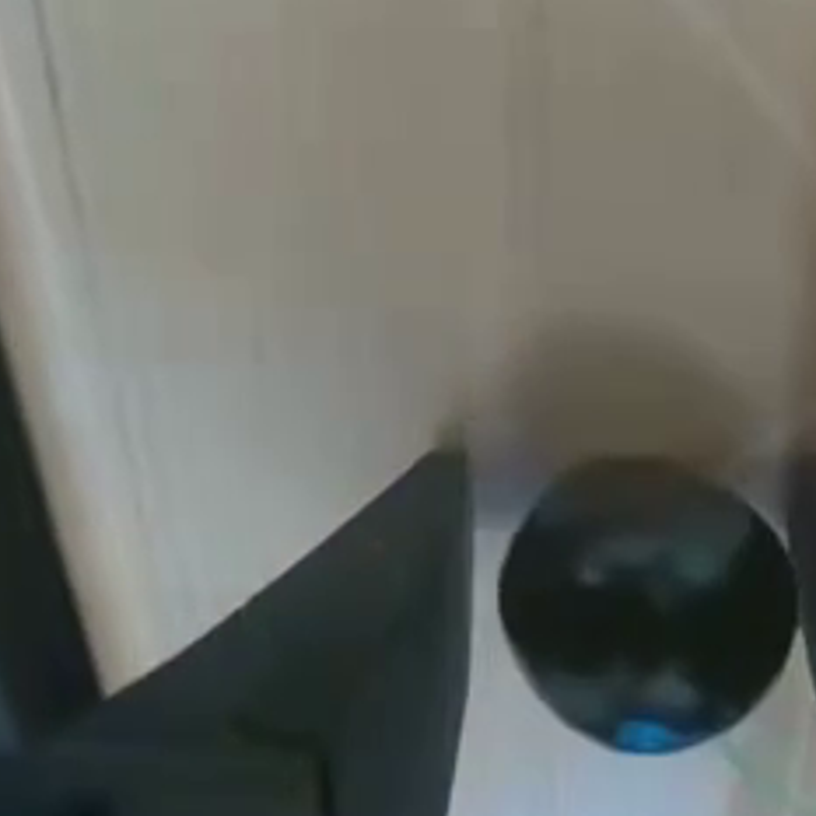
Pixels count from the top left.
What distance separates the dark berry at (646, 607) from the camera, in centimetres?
9.0

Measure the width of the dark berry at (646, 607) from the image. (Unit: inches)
0.9

